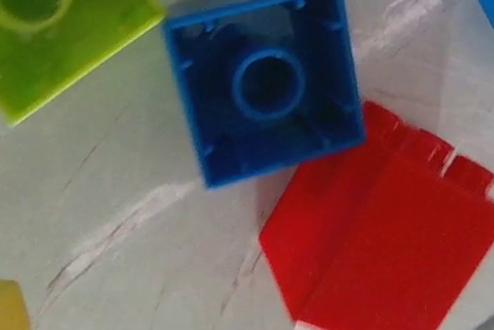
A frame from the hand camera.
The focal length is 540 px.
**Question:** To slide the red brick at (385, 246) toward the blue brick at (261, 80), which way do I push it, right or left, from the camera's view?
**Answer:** left

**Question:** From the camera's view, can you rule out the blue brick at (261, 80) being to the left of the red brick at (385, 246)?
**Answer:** no

